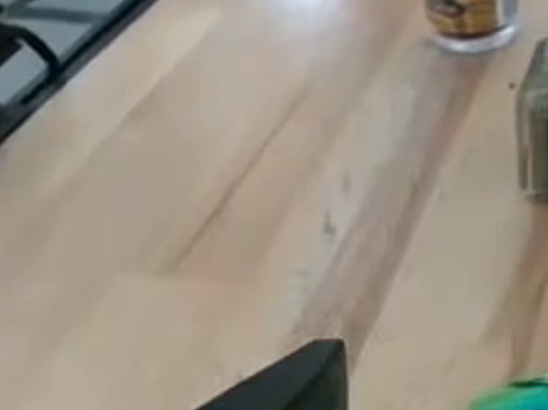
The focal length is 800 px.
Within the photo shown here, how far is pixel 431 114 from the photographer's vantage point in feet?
1.010

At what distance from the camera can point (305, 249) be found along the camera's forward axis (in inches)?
10.50

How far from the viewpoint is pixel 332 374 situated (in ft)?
0.313

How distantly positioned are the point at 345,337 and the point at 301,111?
123 mm

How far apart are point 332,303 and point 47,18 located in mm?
2349

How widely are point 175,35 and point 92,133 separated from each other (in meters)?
0.079

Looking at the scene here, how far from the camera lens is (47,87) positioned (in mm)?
385

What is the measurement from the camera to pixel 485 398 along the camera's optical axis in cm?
20.0

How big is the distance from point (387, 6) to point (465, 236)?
0.169 m

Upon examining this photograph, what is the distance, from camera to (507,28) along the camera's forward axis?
330mm

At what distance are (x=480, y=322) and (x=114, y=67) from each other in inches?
9.07

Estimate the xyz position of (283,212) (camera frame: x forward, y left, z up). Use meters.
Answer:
(0.284, -0.005, -0.003)

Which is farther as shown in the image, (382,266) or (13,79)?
(13,79)

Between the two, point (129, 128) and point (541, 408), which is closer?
point (541, 408)

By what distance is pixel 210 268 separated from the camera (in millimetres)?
270

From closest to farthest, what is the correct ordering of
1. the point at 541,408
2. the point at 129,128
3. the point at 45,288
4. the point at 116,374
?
the point at 541,408, the point at 116,374, the point at 45,288, the point at 129,128

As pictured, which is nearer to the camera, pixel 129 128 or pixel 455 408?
pixel 455 408

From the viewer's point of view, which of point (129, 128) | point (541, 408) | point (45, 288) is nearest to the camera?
point (541, 408)

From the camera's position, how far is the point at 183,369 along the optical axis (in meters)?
0.240

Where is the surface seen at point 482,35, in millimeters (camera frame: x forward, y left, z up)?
(329, -88, 72)

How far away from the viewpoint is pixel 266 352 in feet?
0.775

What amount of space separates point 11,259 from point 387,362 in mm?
143

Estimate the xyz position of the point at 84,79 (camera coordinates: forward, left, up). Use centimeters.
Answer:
(38.6, 8.1, 5.6)
